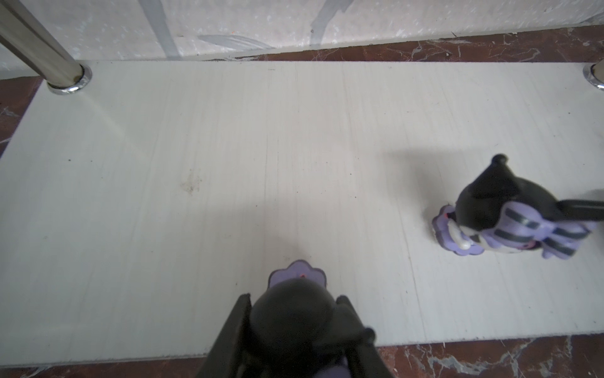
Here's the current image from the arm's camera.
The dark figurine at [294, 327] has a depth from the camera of 66 millimetres.
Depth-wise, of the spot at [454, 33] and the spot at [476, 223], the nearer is the spot at [476, 223].
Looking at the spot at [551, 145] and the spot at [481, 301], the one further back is the spot at [551, 145].
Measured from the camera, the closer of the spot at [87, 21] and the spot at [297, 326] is the spot at [297, 326].
